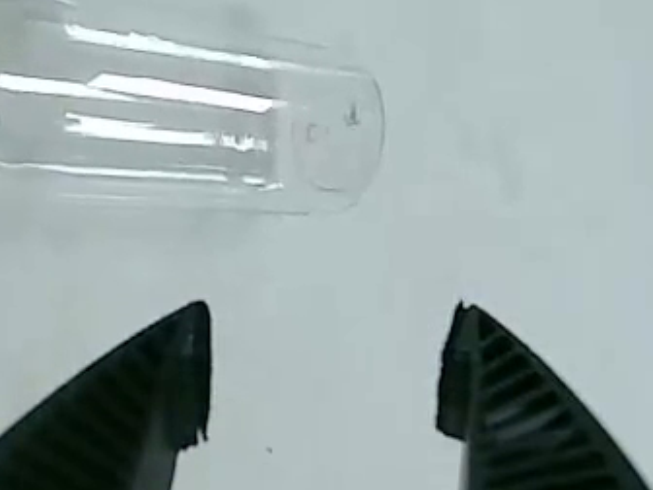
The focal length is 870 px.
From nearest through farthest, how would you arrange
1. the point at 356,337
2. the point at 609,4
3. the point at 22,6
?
the point at 22,6, the point at 356,337, the point at 609,4

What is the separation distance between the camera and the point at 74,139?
0.657ft

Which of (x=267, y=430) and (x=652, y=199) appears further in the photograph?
(x=652, y=199)

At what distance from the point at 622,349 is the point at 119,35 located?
214mm

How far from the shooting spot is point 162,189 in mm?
214

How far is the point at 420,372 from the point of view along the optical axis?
0.26m

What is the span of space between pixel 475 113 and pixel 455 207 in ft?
0.10

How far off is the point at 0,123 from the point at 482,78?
0.15 metres

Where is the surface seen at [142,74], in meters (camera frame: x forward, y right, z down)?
(0.211, -0.045, -0.041)

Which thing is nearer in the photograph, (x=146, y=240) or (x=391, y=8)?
(x=146, y=240)

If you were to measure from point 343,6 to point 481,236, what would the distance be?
8.5 centimetres

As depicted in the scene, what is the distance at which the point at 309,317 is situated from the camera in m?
0.24

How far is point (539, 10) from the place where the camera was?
0.30m

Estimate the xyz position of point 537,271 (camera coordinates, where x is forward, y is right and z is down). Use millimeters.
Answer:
(296, 70, 9)

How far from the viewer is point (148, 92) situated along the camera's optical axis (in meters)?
0.21

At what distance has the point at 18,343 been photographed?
0.19 meters

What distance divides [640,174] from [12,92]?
23.5 cm

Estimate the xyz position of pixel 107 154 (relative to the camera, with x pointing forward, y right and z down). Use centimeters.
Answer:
(20.5, -5.2, -2.1)

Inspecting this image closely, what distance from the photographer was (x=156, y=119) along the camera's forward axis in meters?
0.21

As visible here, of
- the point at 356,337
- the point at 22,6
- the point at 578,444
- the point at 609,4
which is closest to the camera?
the point at 578,444

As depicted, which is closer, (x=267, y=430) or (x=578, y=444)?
(x=578, y=444)

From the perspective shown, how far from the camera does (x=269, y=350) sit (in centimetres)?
23.1

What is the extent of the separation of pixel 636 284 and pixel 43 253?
0.22 metres
